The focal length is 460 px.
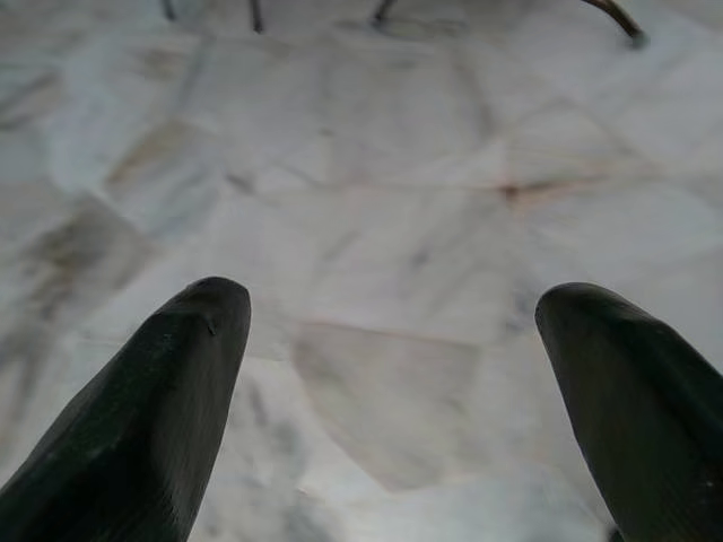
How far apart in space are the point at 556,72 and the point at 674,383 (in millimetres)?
950

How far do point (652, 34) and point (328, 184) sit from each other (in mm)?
666

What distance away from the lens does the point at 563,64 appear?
869 millimetres

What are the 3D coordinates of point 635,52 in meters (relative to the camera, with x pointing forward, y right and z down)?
(0.840, 0.496, -0.406)

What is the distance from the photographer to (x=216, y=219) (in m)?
0.947

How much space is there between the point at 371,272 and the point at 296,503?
0.386 m

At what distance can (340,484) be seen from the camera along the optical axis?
2.217 ft

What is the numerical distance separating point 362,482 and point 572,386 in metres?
0.650

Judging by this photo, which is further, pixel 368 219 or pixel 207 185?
pixel 207 185

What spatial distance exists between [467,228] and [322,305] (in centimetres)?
28.9

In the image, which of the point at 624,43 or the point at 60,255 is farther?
the point at 60,255

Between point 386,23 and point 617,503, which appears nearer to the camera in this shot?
point 617,503

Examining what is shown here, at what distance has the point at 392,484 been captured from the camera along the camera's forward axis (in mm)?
657

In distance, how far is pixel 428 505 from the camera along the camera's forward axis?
0.630 metres

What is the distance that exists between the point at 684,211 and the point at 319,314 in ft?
2.089

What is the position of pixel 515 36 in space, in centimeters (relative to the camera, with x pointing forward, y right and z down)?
(92.5, 30.3, -47.9)

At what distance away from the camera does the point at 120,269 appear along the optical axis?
964 millimetres

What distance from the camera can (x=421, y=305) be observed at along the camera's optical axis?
0.778 m

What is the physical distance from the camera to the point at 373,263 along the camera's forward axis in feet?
2.684

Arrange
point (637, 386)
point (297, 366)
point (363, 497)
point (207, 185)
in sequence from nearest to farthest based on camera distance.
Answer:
point (637, 386) → point (363, 497) → point (297, 366) → point (207, 185)

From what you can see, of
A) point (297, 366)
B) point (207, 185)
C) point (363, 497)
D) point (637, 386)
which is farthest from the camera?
point (207, 185)

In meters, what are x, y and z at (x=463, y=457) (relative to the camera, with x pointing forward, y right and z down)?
(0.649, 0.138, 0.266)

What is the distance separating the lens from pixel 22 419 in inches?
34.14
